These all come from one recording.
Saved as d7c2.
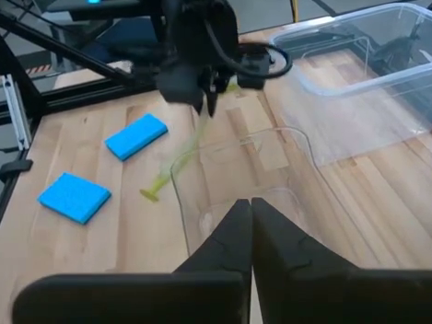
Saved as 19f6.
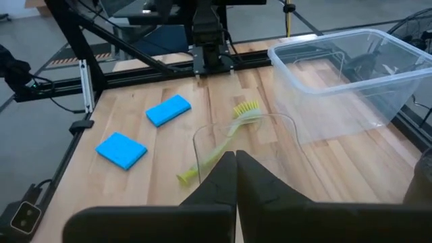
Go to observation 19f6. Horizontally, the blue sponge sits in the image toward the left.
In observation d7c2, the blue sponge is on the left.
